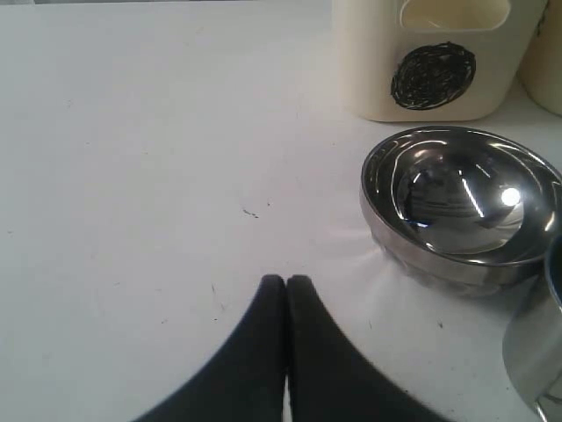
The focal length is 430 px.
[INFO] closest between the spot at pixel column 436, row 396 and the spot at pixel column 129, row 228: spot at pixel column 436, row 396
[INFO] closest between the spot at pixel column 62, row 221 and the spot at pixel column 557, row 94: spot at pixel column 62, row 221
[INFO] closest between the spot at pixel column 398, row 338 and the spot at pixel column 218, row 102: spot at pixel column 398, row 338
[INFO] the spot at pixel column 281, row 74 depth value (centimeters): 49
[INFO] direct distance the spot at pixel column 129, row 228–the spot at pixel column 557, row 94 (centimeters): 38
